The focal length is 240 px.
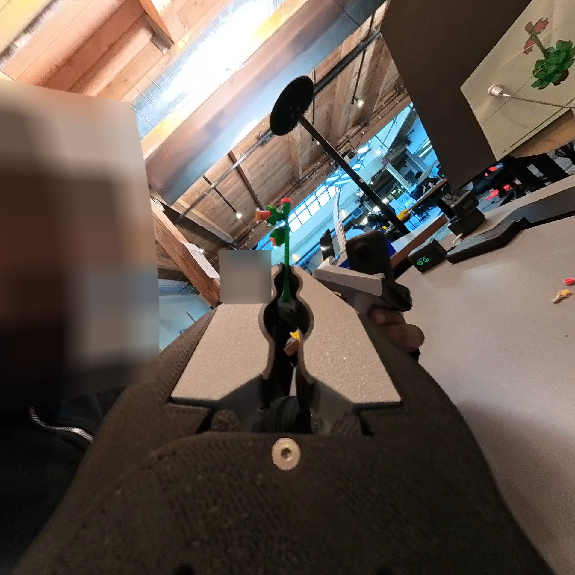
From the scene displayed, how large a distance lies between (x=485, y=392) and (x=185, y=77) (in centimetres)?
255.6

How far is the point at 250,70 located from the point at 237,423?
3122 millimetres

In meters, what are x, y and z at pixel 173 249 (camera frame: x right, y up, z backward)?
(-1.016, 0.341, -2.157)

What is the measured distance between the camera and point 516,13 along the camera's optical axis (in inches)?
8.79

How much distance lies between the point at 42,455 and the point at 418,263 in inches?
29.96

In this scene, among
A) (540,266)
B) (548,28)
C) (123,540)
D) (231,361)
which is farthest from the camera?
(540,266)

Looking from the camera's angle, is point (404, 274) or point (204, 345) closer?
point (204, 345)

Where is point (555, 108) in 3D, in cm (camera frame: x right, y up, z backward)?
(23.8, 15.9, -21.5)

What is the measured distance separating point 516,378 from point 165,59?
2586mm

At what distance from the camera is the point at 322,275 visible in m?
0.152

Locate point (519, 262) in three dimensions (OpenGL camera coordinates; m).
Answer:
(0.340, 0.036, -0.354)

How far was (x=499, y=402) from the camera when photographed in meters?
0.199

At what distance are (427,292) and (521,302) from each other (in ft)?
0.811

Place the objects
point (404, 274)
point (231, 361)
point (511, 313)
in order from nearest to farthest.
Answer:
point (231, 361), point (511, 313), point (404, 274)

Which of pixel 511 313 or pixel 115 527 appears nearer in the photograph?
pixel 115 527

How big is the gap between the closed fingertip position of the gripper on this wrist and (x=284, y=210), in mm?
38

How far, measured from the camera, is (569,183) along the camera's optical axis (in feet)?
1.490

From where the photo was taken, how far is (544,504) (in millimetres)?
132

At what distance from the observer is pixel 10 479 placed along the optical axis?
0.198 meters

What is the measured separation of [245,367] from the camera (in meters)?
0.073

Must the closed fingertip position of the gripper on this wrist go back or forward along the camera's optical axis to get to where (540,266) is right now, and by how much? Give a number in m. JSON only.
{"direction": "forward", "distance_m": 0.155}

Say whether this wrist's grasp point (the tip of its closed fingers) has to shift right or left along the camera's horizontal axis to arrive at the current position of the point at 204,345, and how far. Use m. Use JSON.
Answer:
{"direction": "left", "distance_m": 0.027}

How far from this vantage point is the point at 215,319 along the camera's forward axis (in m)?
0.091

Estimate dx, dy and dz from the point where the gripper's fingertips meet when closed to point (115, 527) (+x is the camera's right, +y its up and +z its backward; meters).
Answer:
(-0.029, -0.055, 0.112)

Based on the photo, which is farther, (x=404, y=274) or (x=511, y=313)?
(x=404, y=274)

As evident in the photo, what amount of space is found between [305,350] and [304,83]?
2.069 meters

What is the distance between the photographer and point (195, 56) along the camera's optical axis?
1794 millimetres
